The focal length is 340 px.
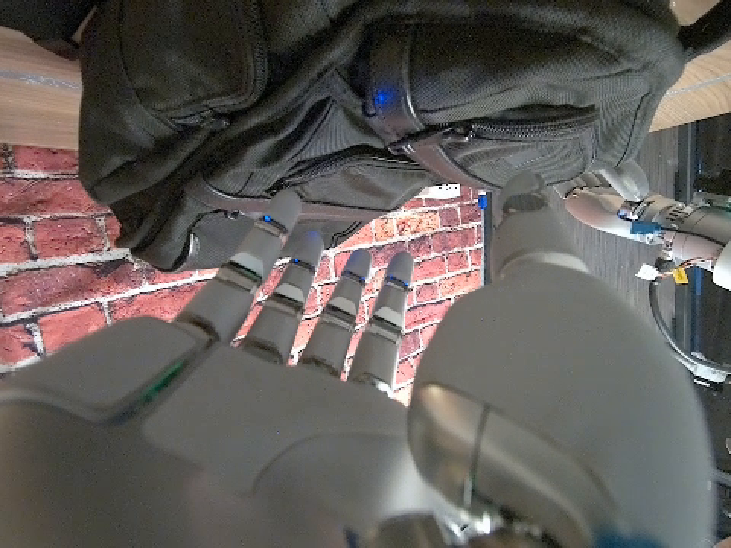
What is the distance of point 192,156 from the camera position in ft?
0.714

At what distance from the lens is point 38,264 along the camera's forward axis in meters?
0.525

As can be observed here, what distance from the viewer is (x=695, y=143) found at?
5.087ft

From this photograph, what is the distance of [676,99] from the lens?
0.560m

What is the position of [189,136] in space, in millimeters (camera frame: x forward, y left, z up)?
(208, 108, 78)

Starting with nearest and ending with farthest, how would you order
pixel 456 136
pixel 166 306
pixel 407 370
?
1. pixel 456 136
2. pixel 166 306
3. pixel 407 370

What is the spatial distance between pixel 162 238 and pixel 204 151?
83 millimetres

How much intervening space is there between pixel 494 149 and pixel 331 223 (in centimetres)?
25.3

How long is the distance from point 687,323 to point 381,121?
2.194 metres

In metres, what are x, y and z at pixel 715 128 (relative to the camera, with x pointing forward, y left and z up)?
(1.496, -1.494, 0.573)

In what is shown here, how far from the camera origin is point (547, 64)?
6.17 inches

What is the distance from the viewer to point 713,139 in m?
1.508

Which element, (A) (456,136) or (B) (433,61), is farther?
(A) (456,136)

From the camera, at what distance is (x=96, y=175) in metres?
0.235

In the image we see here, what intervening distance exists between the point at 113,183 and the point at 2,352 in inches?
19.05

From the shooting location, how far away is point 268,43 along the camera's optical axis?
0.161 metres

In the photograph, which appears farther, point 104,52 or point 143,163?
point 143,163

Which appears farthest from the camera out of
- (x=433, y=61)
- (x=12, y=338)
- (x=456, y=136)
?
(x=12, y=338)

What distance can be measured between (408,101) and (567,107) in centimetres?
9.2

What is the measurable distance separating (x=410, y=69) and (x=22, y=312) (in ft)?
2.182

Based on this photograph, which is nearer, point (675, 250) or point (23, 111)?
point (675, 250)

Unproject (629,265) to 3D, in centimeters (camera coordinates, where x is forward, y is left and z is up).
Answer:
(180.0, -138.1, 3.8)

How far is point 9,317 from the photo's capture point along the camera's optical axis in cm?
50.1
